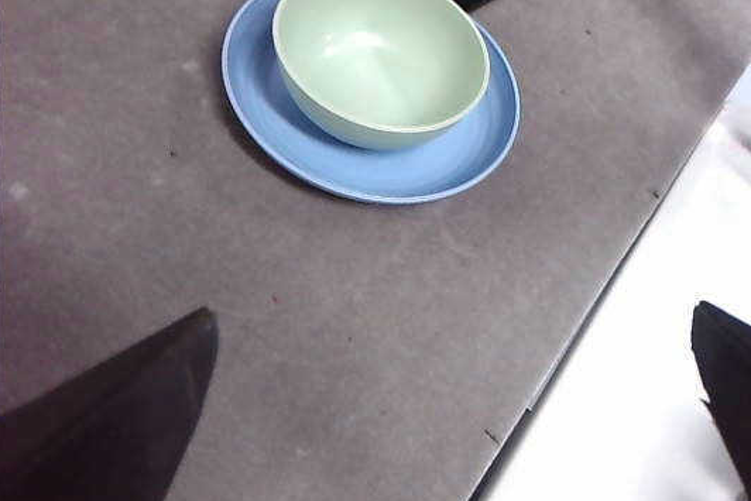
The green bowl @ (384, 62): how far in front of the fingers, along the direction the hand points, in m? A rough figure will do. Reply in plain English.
Approximately 0.36 metres.
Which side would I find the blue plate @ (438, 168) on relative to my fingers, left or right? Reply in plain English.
That's left.
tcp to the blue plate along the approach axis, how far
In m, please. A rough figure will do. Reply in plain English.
0.29 metres from the fingertips.
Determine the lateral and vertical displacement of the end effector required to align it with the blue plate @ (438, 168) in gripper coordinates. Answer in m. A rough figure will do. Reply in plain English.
Move 0.01 metres left and 0.08 metres down.
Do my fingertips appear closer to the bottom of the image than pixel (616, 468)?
No.
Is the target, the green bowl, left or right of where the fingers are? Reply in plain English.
I'm going with left.
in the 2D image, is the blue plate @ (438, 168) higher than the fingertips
Yes.
